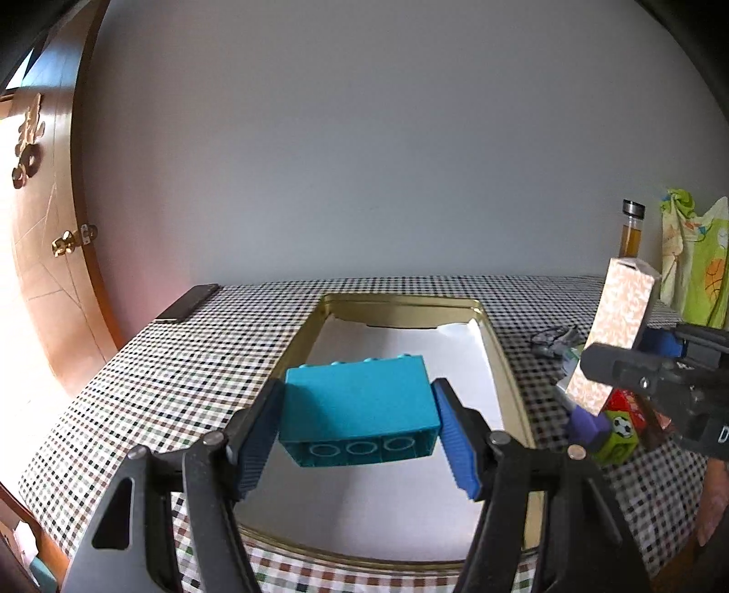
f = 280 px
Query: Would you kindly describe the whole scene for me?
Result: A black gripper holds a teal toy brick above a gold-rimmed tray with a white interior, on a table covered with a checked cloth. To the right, another gripper holds a pale speckled block near a pile of small colourful items, with a bottle and a bright green patterned cloth behind. A wooden door stands open on the left, and a plain grey wall fills the background.
Query: What's the camera depth reading for the surface at (285, 248)?
Result: 54.9 cm.
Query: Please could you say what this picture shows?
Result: It shows robotic grippers at work over a checked tablecloth, with one holding a teal toy brick above a gold-rimmed tray and another holding a pale speckled block.
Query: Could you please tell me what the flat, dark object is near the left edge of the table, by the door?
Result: It looks like a black smartphone.
Query: How far is the surface at (312, 143) from where the picture was taken?
Result: 45.1 cm.
